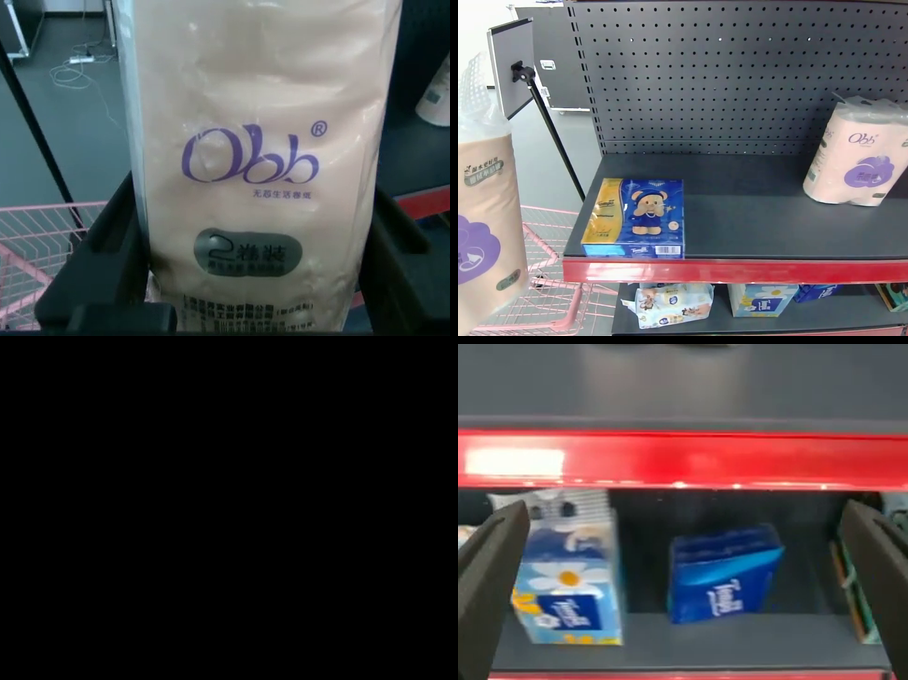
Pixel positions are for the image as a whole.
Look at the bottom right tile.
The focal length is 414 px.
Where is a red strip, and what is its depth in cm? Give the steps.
Position in the image: (653, 455)
Edges: (652, 432), (652, 486)
Size in pixels = 486 - 432 = 54 px
Physical size ≈ 3.7 cm
Distance = focal length · physical size / size in pixels = 414 · 3.7 / 54 = 28.4 cm
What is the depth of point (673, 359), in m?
0.346
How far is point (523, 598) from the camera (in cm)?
52.3
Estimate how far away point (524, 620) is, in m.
0.564
